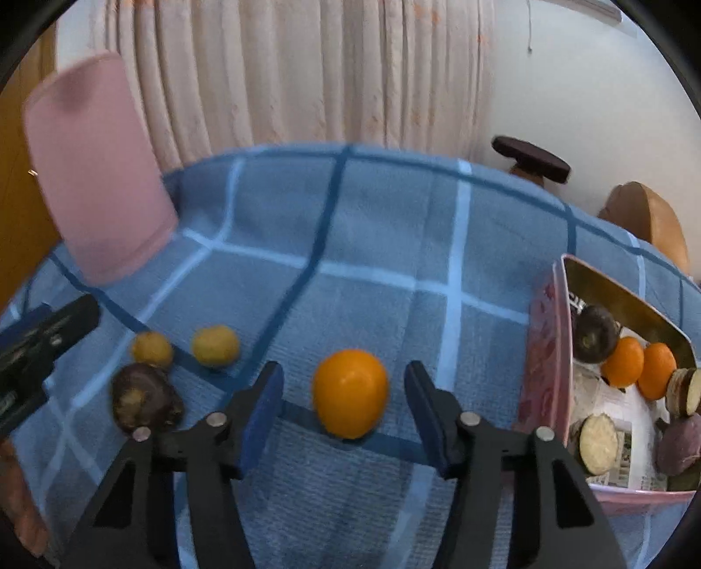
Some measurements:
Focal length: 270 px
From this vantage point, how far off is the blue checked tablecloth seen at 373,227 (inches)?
7.8 inches
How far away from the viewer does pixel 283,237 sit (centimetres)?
21.4 centimetres
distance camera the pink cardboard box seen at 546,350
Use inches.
4.4 inches
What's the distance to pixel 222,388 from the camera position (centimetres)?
13.4 centimetres
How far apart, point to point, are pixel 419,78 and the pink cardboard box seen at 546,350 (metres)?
1.561 metres
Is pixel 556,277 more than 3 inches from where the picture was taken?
yes
